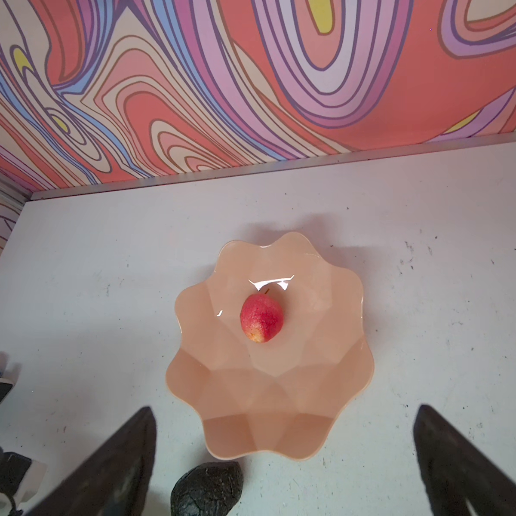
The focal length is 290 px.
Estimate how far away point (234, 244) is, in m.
0.400
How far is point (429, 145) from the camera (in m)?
0.479
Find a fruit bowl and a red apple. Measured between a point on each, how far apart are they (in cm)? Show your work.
Fruit bowl: pixel (269, 393), depth ≈ 36.3 cm
Red apple: pixel (260, 314), depth ≈ 35.9 cm
Offset across the image ≈ 9.4 cm
Depth offset = 36.3 - 35.9 = 0.4 cm
Distance = sqrt(offset across the image^2 + depth offset^2) = sqrt(9.4^2 + 0.4^2) = 9.4 cm
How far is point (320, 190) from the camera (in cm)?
48.3
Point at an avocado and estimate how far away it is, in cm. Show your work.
Pixel: (206, 491)
Edge pixels: (173, 488), (242, 488)
Span in the image = 242 - 173 = 69 px
Real span ≈ 7.4 cm
Distance from the camera = focal length * real span / span in the image = 290 * 7.4 / 69 = 31.1 cm
